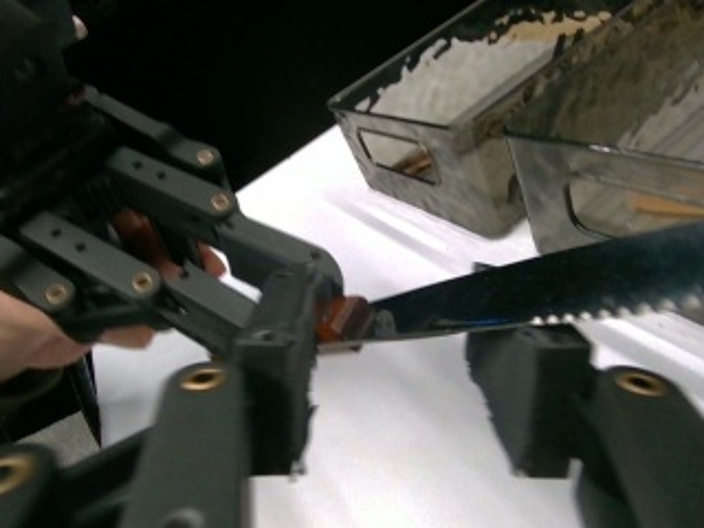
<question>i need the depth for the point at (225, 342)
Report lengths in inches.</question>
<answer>5.1 in</answer>
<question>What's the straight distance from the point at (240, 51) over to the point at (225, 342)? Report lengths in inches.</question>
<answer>39.6 in</answer>
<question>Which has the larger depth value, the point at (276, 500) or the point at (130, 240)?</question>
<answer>The point at (276, 500)</answer>
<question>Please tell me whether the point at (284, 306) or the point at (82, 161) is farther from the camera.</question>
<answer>The point at (82, 161)</answer>
